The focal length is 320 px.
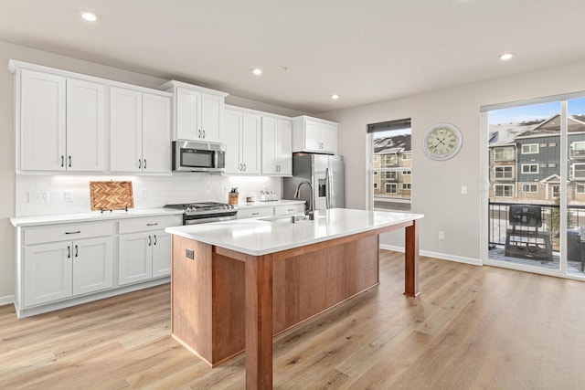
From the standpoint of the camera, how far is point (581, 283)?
3.81 meters

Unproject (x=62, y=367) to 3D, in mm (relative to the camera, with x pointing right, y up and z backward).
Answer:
(-1501, -1128, -2104)

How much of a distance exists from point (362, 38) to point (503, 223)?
3341 mm

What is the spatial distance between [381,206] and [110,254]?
436 cm

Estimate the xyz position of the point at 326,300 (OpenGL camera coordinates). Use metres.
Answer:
(0.32, -0.98, -2.99)

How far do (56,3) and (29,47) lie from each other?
117cm

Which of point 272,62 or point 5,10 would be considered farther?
point 272,62

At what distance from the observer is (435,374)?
203 centimetres

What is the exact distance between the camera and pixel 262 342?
5.95ft

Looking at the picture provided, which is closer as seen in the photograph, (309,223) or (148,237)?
(309,223)

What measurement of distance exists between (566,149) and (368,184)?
9.16ft

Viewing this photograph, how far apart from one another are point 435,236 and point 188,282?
4.06 m

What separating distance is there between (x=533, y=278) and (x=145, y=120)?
5127 millimetres

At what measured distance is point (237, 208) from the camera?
14.6 ft

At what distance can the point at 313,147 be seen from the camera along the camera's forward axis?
5.77 meters

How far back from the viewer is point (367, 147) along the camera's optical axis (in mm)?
5895

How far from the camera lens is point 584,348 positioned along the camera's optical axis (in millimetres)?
2324

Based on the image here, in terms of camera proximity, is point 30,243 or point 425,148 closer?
point 30,243

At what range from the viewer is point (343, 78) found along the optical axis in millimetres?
4332

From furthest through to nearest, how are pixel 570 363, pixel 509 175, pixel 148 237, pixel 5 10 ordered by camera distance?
1. pixel 509 175
2. pixel 148 237
3. pixel 5 10
4. pixel 570 363

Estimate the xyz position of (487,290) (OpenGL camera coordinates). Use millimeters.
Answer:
(2150, -1057, -3549)

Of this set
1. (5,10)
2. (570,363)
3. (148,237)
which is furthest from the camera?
(148,237)

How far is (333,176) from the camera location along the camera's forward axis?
5.78 metres
